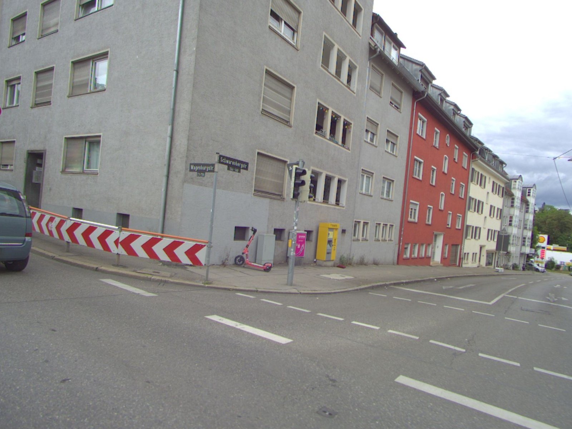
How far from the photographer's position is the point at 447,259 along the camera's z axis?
1274 inches

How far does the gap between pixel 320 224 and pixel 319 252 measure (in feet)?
3.85

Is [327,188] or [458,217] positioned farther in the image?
[458,217]

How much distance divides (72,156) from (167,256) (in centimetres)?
764

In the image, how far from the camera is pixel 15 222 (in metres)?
6.03

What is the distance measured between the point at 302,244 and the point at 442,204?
20.9 m

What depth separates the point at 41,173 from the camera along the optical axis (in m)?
15.4

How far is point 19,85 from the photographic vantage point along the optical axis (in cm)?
1662

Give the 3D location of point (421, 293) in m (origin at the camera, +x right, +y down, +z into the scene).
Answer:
(4.77, 2.66, 12.09)

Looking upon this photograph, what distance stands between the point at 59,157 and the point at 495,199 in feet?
157

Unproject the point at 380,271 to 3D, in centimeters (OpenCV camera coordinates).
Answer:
(482, 278, 1768)

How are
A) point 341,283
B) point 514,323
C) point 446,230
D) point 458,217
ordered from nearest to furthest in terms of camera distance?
point 514,323, point 341,283, point 446,230, point 458,217

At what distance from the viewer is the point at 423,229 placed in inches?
1047

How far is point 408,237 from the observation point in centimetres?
2431

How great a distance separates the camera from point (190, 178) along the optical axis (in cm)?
972

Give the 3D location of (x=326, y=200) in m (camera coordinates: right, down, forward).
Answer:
(1.91, -0.62, 16.60)

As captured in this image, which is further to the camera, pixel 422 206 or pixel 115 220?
pixel 422 206

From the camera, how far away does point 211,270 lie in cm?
1006

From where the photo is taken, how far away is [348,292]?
10.2 metres

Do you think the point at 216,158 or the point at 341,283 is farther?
the point at 341,283

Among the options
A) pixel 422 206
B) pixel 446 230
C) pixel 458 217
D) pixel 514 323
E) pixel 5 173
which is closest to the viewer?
pixel 514 323

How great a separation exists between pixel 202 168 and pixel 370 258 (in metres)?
13.8

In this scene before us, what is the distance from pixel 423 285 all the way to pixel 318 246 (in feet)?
16.4
